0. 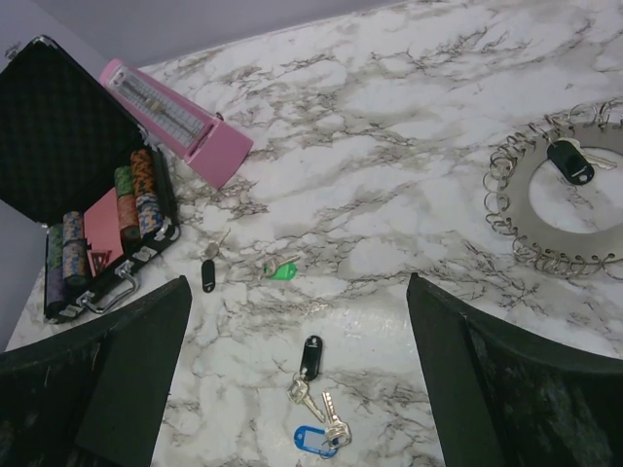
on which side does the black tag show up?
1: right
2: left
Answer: 1
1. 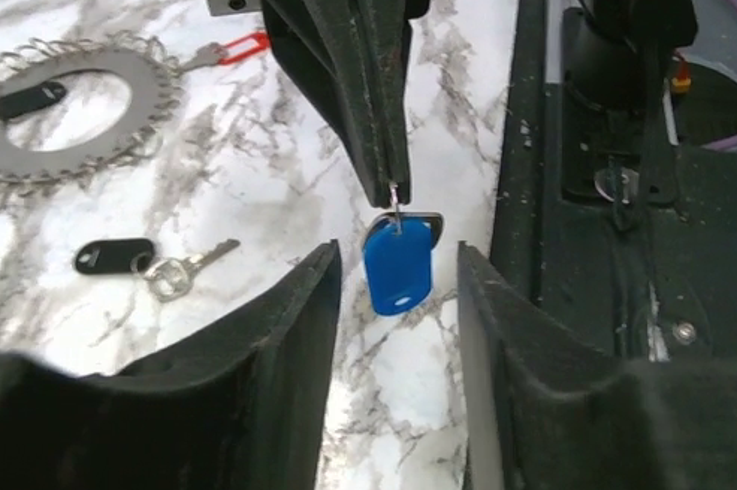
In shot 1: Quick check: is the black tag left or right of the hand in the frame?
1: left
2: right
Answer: 1
